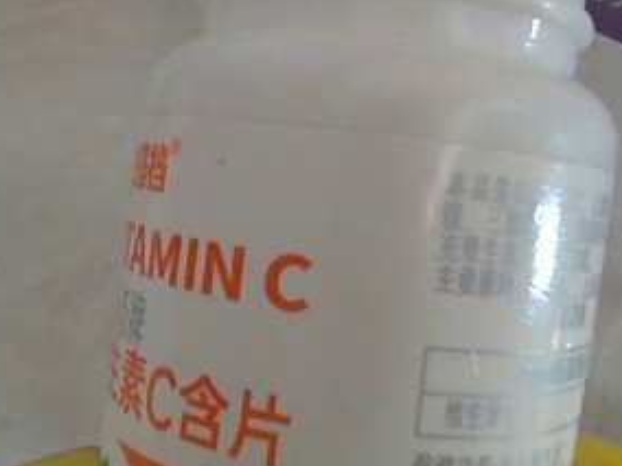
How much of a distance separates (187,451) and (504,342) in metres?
0.026

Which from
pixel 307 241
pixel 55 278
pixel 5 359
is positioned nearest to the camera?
pixel 307 241

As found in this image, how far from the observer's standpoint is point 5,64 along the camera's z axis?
451 millimetres

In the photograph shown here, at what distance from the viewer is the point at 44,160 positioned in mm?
409

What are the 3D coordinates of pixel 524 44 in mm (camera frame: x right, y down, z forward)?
(17, -15, 69)

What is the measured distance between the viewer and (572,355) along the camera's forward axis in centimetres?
7.4

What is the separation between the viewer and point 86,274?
36.6 cm

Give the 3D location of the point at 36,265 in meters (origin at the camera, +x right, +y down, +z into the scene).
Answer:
(-0.116, 0.014, 0.366)

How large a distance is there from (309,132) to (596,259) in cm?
3.0

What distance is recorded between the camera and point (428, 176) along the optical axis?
0.064 metres

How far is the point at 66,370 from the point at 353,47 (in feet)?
0.965

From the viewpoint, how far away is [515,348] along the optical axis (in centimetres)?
6.8

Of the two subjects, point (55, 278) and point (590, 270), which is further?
point (55, 278)

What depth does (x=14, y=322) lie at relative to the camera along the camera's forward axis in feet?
1.129

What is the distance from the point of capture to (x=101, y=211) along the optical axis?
393mm

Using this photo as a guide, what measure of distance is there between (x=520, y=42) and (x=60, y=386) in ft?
0.959

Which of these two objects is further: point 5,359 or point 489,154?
point 5,359

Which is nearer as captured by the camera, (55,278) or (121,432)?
(121,432)

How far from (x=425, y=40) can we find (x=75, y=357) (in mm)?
297

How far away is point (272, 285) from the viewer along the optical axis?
6.6 cm

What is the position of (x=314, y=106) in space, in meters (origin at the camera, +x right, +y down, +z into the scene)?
(0.000, -0.010, 0.064)

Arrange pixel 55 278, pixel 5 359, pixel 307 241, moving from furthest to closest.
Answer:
1. pixel 55 278
2. pixel 5 359
3. pixel 307 241

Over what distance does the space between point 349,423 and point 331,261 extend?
0.48 inches
